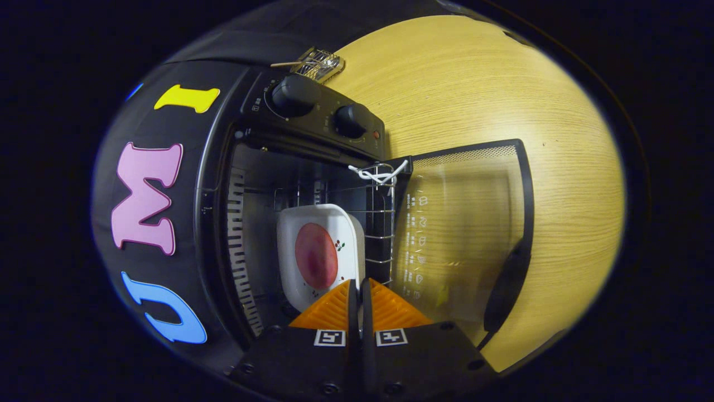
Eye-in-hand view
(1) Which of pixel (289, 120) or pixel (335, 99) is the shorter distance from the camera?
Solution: pixel (289, 120)
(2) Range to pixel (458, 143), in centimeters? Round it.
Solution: 17
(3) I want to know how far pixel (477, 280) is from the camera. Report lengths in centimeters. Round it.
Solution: 15
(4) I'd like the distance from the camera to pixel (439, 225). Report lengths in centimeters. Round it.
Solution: 19
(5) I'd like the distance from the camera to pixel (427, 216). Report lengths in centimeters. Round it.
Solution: 20
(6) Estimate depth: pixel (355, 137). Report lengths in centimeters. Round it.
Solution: 16
